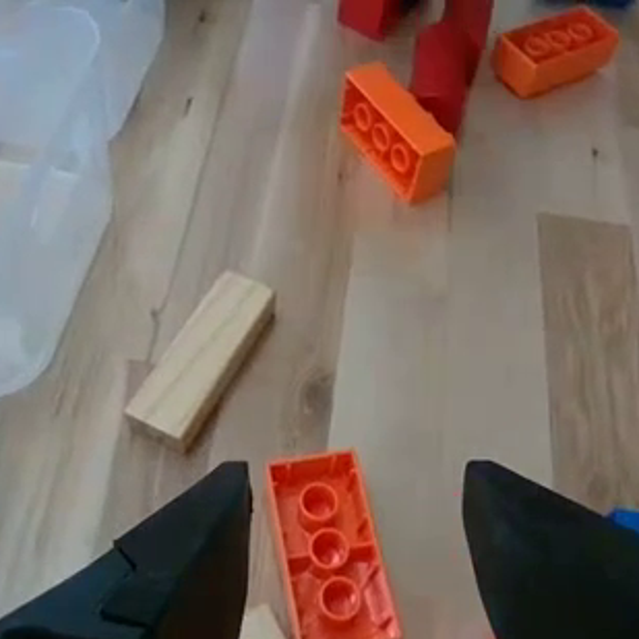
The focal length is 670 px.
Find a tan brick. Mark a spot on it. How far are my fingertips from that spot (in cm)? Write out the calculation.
Where the fingertips would meet: pixel (355, 495), depth ≈ 11.0 cm
Tan brick: pixel (201, 356), depth ≈ 26.0 cm
Forward = object depth − fingertip depth = 26.0 − 11.0 = 15.0 cm
Right of the fingertips ≈ -4.6 cm
Down from the fingertips ≈ -2.7 cm
Total distance = √(forward² + right² + down²) = √(15.0² + (-4.6)² + (-2.7)²) = 15.9 cm
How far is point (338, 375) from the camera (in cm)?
27.5
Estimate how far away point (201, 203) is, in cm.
31.7
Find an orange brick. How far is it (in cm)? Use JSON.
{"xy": [329, 557], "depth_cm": 22.3}
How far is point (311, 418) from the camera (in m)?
0.265
